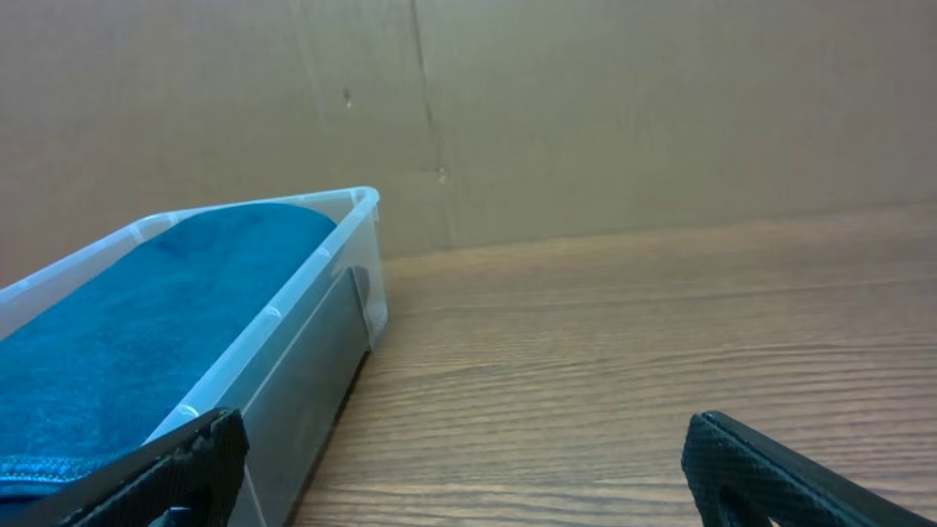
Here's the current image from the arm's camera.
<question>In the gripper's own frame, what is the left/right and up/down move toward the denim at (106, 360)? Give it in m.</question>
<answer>In the gripper's own frame, pointing the fingers straight at the denim at (106, 360) calls for a shift of 0.213 metres to the left and 0.098 metres down.</answer>
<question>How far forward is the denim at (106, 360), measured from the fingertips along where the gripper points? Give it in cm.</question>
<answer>The forward offset of the denim at (106, 360) from the gripper's fingertips along the gripper's axis is 15.5 centimetres.</answer>
